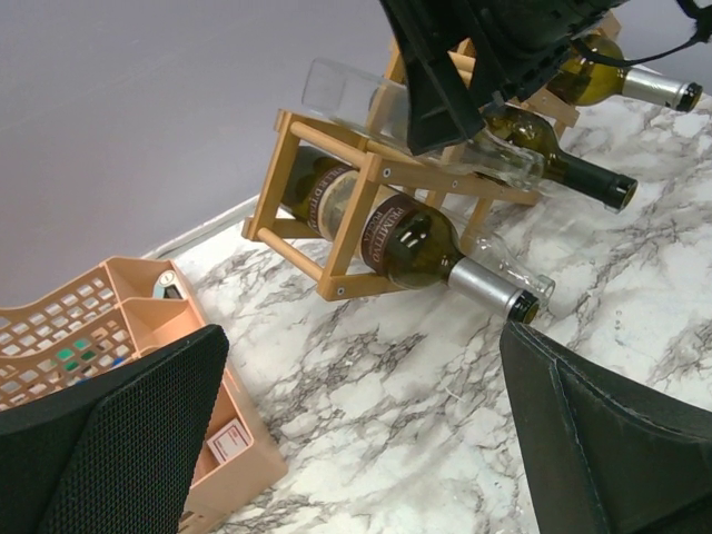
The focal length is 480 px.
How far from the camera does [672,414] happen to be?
76mm

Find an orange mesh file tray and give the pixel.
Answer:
[131,334]

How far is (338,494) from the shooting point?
0.453 m

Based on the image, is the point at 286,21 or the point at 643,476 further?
the point at 286,21

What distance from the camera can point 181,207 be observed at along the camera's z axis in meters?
0.709

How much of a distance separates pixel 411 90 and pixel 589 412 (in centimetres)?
27.7

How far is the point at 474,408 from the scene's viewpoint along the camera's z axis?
472 mm

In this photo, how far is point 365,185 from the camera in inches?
14.82

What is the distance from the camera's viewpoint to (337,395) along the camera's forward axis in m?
0.516

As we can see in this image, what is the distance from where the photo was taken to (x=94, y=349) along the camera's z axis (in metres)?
0.574

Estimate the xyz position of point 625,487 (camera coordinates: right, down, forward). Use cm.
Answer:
(4.4, 3.6, 7.4)

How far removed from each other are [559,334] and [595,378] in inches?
17.34

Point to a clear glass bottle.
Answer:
(355, 95)

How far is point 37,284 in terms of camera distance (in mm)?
680

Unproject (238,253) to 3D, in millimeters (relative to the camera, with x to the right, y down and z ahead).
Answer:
(-163, -19, 686)

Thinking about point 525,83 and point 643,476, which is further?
point 525,83

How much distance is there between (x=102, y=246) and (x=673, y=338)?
0.718 m

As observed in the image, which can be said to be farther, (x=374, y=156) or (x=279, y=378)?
(x=279, y=378)

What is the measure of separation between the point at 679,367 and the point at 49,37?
2.355 feet
